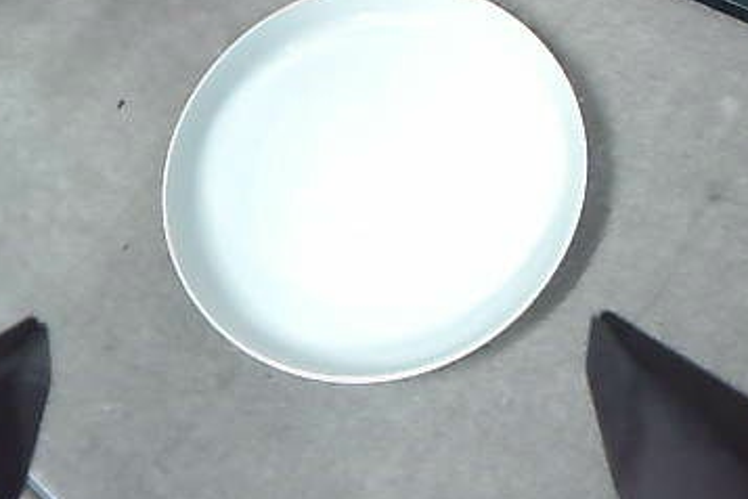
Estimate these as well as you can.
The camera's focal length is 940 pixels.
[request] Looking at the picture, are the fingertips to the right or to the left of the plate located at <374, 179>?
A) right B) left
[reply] B
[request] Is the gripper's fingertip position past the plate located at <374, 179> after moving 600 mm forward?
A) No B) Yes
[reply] B
